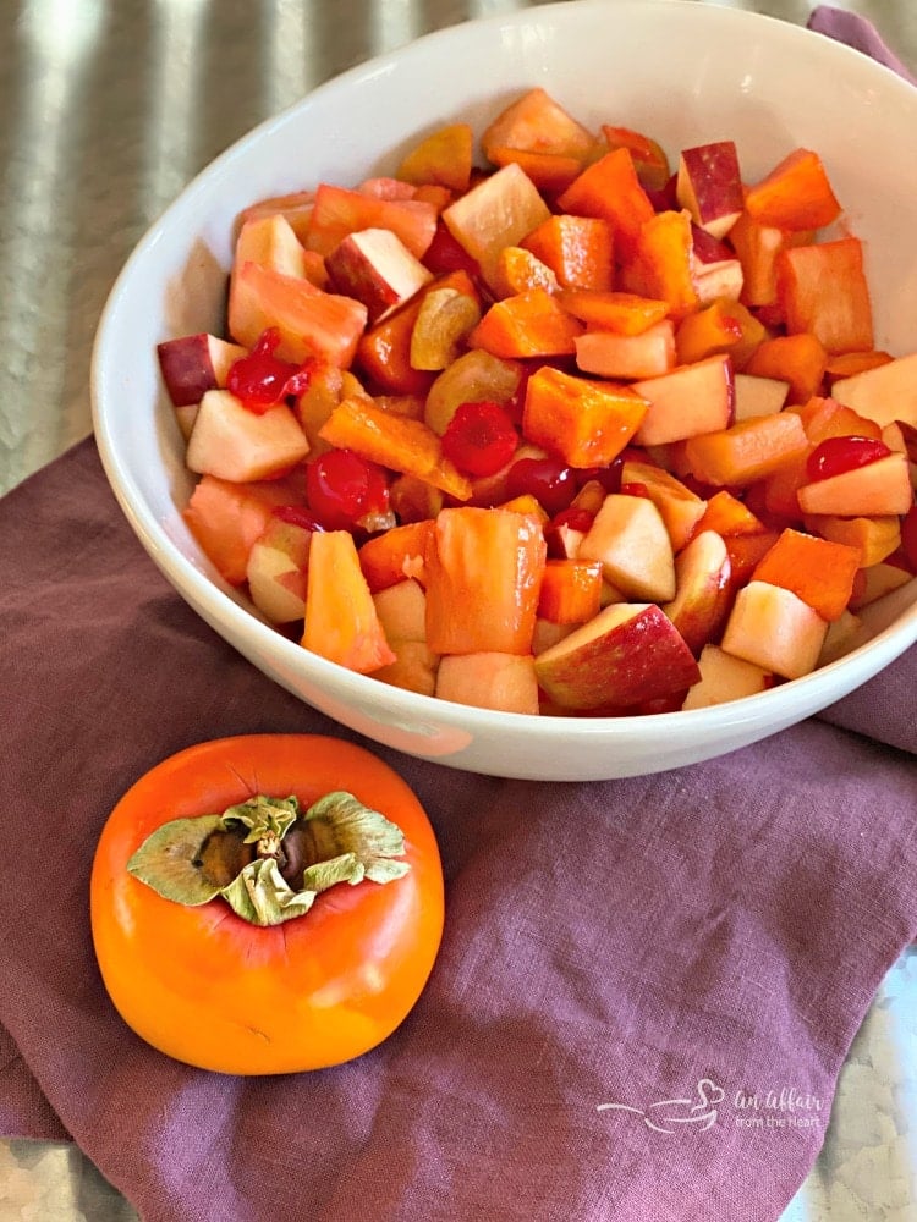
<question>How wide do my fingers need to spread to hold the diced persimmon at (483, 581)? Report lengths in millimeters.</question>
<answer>About 25 millimeters.</answer>
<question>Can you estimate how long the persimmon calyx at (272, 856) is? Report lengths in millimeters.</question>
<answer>I'd say 62 millimeters.</answer>
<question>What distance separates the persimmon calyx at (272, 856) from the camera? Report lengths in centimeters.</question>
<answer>41.5 centimeters from the camera.</answer>
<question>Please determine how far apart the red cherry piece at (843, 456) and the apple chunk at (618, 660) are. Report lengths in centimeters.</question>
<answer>Estimated: 7.8 centimeters.</answer>
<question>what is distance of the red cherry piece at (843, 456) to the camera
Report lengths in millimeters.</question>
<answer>It's 439 millimeters away.</answer>
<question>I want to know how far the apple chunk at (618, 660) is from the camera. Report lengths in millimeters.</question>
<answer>About 410 millimeters from the camera.</answer>
